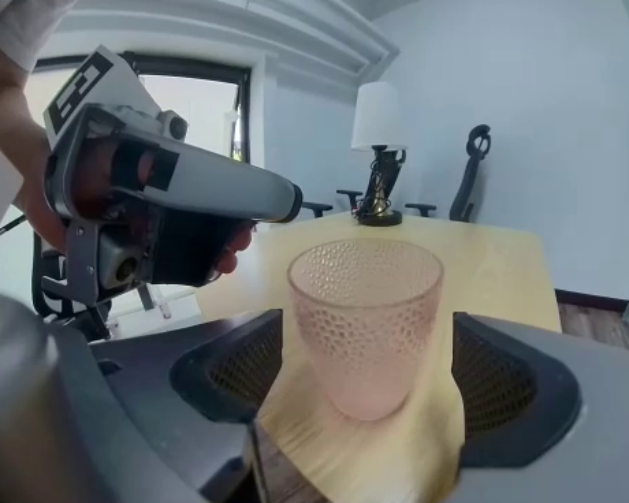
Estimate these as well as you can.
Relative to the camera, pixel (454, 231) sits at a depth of 41.3cm.
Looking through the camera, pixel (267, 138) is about 130.3cm away.
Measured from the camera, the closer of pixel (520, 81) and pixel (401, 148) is pixel (401, 148).
